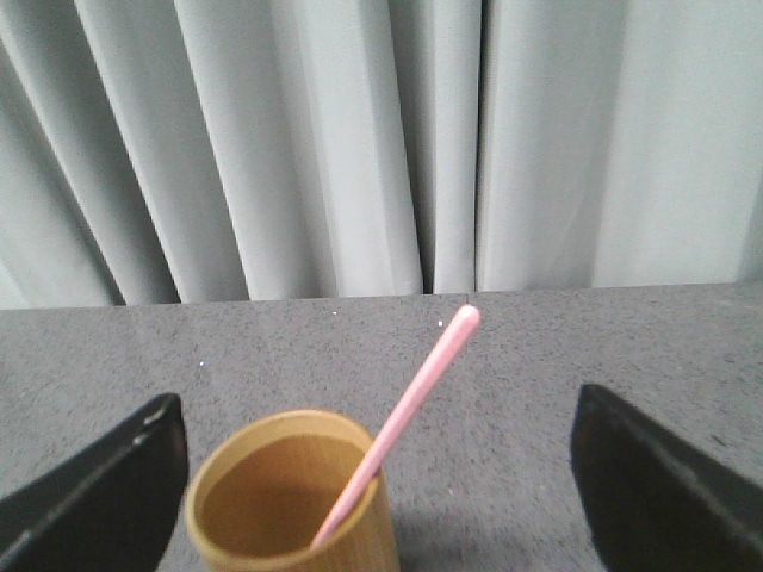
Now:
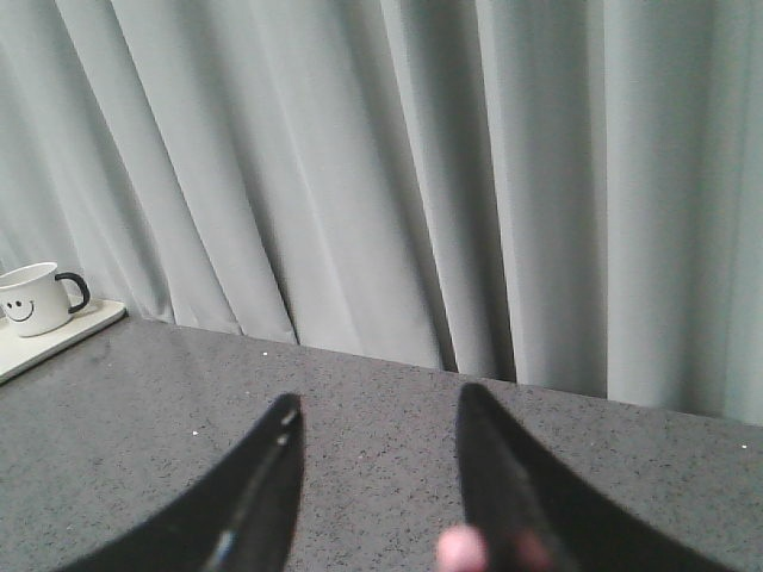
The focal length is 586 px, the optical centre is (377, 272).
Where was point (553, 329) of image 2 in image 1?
[199, 253]
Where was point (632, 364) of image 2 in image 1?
[258, 270]
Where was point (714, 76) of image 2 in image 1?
[267, 37]
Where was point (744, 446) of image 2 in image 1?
[333, 315]
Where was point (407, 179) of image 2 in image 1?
[36, 130]
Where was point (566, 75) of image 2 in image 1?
[157, 33]
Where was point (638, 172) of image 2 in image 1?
[224, 115]
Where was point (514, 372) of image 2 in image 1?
[178, 296]
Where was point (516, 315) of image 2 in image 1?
[165, 245]
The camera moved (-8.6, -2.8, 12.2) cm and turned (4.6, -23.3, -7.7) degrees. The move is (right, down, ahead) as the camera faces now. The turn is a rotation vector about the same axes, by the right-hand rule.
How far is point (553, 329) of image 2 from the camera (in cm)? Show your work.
Same point in image 1: (199, 253)
Lens distortion: small
With the camera's turn undone = (199, 253) rotated by (-4.6, 23.3, 7.7) degrees = (443, 293)
Shift in x = 443 − 553 = -110 px
Pixels from centre = 443 − 377 = 66 px
Depth = (focal length × move right − pixels from centre × move ahead) ÷ shift = (586 × (-8.6) − 66 × 12.2) ÷ (-110) = (-5039.6 − 805.2) ÷ (-110) = -5844.8 ÷ (-110) = 53.1 cm
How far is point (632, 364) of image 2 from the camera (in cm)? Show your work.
Same point in image 1: (258, 270)
Lens distortion: small
With the camera's turn undone = (258, 270) rotated by (-4.6, 23.3, 7.7) degrees = (497, 318)
Shift in x = 497 − 632 = -135 px
Pixels from centre = 497 − 377 = 120 px
Depth = (focal length × move right − pixels from centre × move ahead) ÷ shift = (586 × (-8.6) − 120 × 12.2) ÷ (-135) = (-5039.6 − 1464) ÷ (-135) = -6503.6 ÷ (-135) = 48.2 cm
